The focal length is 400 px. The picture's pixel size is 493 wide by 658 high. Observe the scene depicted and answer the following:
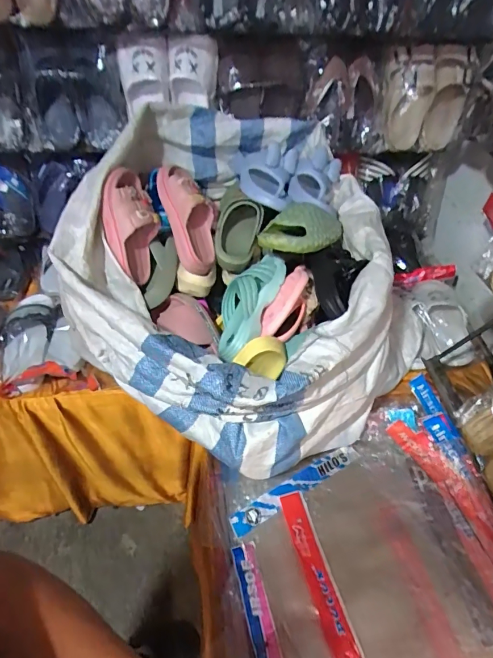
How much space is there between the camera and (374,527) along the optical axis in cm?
70.2

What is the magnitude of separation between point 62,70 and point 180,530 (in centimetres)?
132.7

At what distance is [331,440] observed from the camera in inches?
30.71

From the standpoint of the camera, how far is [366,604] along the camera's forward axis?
2.066ft

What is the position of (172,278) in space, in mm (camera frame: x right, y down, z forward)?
(-159, -109, 859)

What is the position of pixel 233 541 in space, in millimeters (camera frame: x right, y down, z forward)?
(-22, 347, 652)

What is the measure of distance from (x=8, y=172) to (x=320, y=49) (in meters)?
0.809

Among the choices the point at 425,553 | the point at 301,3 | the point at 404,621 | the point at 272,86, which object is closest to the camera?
the point at 404,621

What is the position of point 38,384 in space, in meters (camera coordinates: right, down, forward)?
(-0.459, 0.123, 0.882)

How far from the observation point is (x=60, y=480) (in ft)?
3.729

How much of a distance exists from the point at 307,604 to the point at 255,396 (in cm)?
34.4

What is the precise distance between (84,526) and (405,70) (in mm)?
1593

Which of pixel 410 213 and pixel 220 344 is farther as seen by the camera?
pixel 410 213

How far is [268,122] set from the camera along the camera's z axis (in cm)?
89.4

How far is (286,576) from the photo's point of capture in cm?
64.2

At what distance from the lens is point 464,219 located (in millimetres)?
1285

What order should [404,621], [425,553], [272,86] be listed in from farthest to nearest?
[272,86] > [425,553] > [404,621]

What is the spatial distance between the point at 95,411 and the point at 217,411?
39.9 centimetres

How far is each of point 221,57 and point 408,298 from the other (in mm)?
728

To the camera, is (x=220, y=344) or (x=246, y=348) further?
(x=220, y=344)

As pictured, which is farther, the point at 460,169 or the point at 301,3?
the point at 460,169

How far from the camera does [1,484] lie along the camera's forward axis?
111.8 centimetres

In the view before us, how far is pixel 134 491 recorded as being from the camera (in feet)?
4.152
